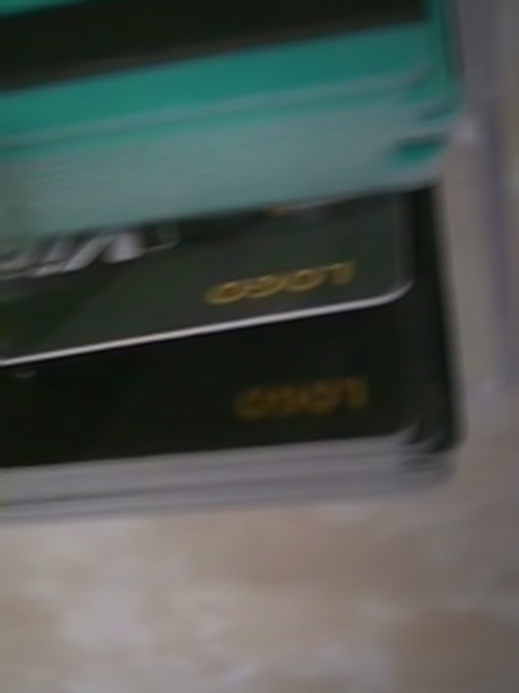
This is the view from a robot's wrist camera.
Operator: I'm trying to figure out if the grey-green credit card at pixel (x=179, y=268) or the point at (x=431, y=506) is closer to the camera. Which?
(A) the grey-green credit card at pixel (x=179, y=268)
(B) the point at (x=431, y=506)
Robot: A
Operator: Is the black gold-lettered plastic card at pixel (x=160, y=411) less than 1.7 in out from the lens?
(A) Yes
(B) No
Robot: B
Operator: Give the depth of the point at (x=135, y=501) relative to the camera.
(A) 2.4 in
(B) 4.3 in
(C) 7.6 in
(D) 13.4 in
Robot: B
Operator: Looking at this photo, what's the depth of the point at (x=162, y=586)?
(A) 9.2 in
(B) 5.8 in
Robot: A
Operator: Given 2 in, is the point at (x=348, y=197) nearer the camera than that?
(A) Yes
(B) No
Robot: B
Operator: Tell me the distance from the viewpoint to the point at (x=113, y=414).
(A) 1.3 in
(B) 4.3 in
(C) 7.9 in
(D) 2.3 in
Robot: B
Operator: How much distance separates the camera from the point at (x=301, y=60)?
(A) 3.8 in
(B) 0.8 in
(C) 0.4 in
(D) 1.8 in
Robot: A
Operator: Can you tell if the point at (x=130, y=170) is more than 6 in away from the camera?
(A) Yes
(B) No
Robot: B
